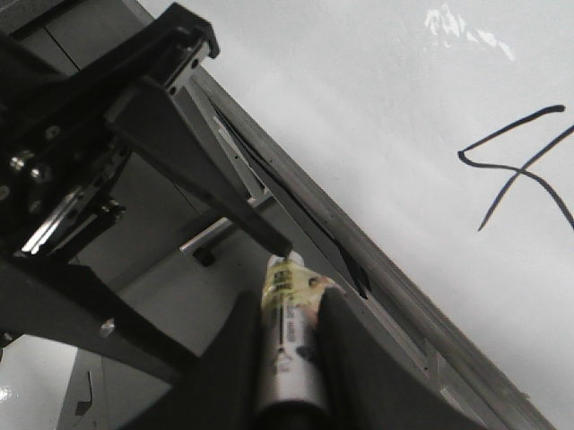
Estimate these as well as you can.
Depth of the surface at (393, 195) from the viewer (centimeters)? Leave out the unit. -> 28.5
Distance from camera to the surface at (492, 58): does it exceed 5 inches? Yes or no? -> yes
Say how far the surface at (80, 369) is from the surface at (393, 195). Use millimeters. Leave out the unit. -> 406
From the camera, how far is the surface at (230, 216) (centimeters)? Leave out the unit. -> 14.0
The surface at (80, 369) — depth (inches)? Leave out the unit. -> 19.2
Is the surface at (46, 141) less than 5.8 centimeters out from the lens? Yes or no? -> no
